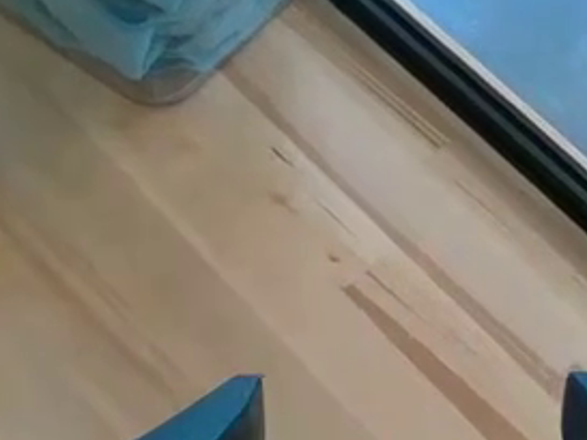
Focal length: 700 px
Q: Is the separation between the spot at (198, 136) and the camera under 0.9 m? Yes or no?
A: yes
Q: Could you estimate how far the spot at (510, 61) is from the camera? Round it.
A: 163 cm
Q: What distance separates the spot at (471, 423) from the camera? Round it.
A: 35 cm
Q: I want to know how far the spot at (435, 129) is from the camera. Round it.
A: 44 cm
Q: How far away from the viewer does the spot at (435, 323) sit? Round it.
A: 38 cm
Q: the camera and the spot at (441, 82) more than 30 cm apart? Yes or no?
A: yes
